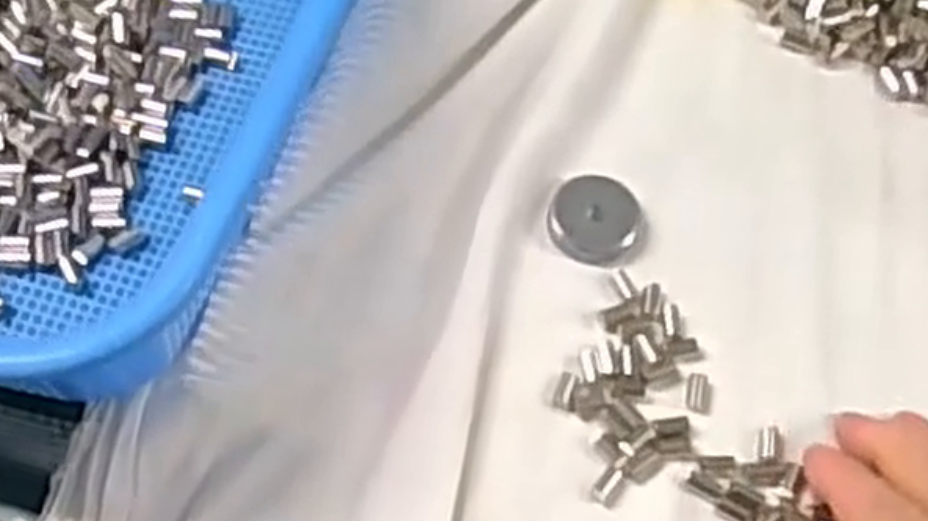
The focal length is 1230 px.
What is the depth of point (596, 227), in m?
0.402
